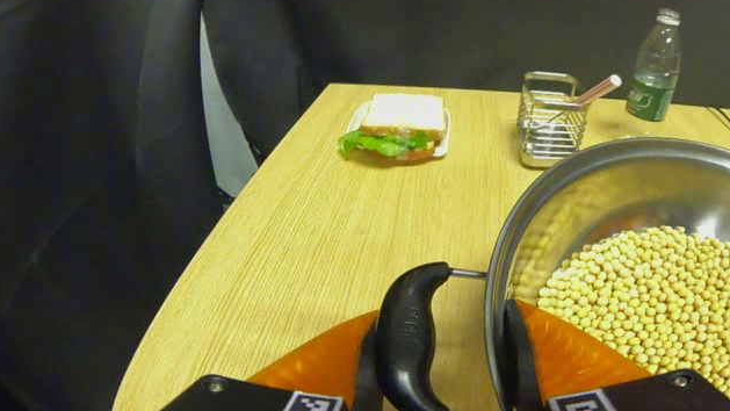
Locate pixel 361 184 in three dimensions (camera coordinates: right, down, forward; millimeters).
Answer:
(-4, -28, 432)

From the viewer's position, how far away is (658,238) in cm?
20.6

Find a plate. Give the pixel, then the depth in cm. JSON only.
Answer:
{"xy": [445, 145], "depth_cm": 46.6}

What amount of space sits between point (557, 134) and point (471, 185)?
0.454 feet

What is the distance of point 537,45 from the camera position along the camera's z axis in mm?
596

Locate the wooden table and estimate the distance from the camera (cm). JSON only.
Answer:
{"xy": [303, 228], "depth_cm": 38.2}

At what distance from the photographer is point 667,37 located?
306mm

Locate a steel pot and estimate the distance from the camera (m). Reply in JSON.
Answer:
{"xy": [628, 160], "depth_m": 0.192}

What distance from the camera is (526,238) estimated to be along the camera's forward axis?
17.4 cm

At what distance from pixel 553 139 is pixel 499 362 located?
387 millimetres

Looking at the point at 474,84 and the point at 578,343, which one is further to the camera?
the point at 474,84

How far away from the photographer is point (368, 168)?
45.6 cm

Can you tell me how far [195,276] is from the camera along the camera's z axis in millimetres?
332

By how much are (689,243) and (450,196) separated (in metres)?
0.256

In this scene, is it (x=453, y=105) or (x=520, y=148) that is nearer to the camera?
(x=520, y=148)

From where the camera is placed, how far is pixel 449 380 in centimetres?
23.4

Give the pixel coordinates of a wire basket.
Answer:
(550, 121)

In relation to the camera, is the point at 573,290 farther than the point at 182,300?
No

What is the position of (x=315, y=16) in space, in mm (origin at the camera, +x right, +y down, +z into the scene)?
(-123, -437, 682)

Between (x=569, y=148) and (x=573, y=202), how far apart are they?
0.260 meters

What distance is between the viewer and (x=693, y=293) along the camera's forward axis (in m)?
0.169
